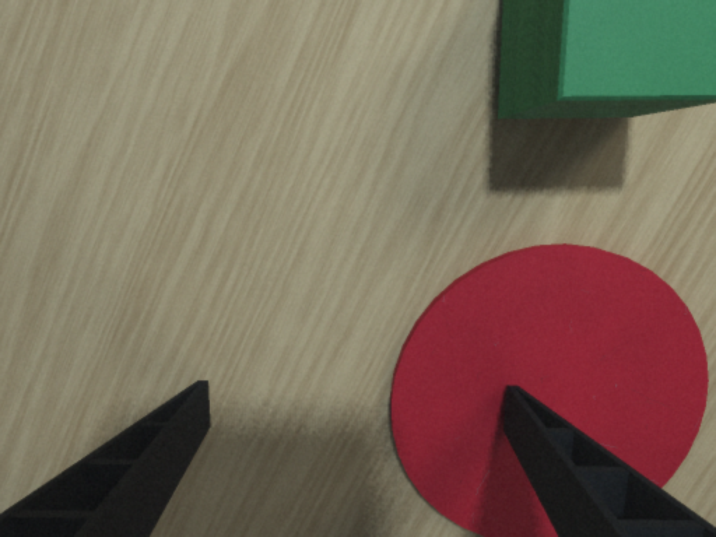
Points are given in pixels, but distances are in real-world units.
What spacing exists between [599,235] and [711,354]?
0.056 meters

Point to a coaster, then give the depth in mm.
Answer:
[557,350], 145 mm

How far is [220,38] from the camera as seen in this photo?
0.126m

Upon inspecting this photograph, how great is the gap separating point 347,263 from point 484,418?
6.4cm

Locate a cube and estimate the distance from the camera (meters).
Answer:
(606,58), 0.096 meters

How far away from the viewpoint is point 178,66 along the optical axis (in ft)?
0.418

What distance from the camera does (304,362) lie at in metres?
0.146

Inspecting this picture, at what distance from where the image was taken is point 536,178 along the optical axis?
0.138 m

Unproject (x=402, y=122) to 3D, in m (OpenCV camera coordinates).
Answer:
(0.012, -0.041, 0.133)

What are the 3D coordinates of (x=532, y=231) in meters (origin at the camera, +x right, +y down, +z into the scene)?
(0.051, -0.011, 0.141)

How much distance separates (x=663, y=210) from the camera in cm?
14.2

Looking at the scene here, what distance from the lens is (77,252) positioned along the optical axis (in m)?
0.136

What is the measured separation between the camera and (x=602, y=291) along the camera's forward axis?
5.58 inches

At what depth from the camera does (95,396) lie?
14.5 centimetres
